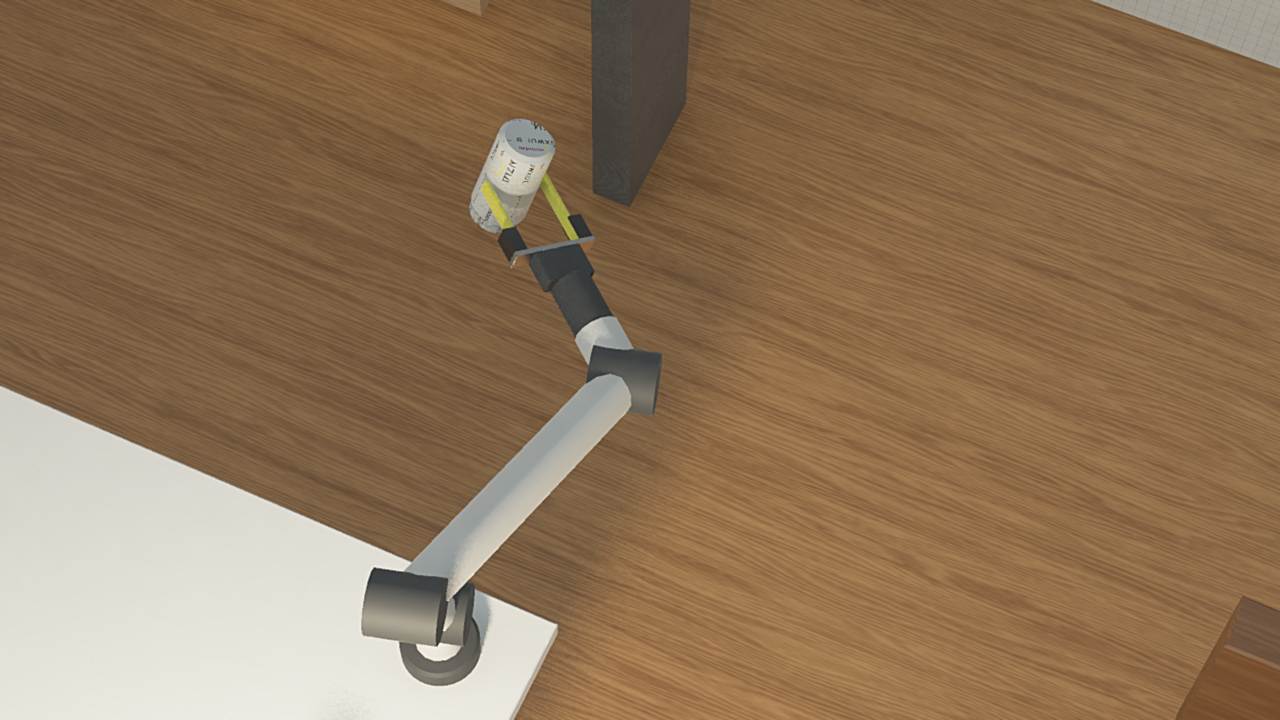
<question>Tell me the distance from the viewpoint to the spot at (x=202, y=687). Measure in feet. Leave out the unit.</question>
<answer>10</answer>
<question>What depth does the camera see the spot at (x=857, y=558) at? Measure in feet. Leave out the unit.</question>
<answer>12</answer>
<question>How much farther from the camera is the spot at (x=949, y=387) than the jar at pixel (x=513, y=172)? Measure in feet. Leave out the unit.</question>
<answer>3</answer>
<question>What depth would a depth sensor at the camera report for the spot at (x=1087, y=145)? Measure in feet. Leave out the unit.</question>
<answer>13</answer>
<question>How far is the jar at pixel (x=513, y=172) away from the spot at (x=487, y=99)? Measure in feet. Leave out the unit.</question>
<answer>4</answer>
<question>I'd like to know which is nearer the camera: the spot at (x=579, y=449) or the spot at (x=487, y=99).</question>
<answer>spot at (x=579, y=449)</answer>
